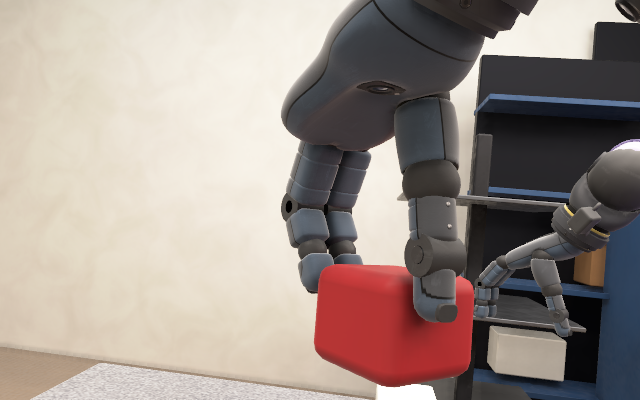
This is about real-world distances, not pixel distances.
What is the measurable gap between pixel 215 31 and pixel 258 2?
38.8cm

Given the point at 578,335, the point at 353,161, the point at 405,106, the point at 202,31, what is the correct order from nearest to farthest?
the point at 405,106
the point at 353,161
the point at 578,335
the point at 202,31

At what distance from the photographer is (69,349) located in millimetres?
3598

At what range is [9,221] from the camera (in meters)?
3.69

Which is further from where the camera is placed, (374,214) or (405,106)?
(374,214)

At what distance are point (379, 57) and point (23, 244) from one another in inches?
166.49

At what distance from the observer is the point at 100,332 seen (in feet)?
11.72

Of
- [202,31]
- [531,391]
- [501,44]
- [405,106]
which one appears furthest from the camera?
[202,31]

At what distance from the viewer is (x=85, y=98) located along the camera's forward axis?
12.002 feet

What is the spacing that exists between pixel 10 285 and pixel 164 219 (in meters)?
1.35

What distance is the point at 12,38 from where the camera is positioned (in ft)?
12.30

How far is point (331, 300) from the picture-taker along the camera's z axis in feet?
0.69

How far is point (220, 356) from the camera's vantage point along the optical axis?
3.46 metres

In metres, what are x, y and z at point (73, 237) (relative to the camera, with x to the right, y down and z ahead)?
(-1.896, 0.288, 3.627)

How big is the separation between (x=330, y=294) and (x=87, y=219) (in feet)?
12.63

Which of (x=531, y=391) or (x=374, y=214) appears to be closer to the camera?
(x=531, y=391)

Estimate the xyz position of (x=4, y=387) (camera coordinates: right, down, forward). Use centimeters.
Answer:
(-196.3, 116.7, 293.5)

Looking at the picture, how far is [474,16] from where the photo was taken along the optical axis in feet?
0.50

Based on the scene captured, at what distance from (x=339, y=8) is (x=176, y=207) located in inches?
74.88

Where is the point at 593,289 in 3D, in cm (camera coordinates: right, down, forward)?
(148.1, 48.5, 255.4)

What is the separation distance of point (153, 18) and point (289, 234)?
3869mm

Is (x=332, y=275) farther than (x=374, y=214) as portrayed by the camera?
No

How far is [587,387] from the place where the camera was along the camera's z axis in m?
2.61
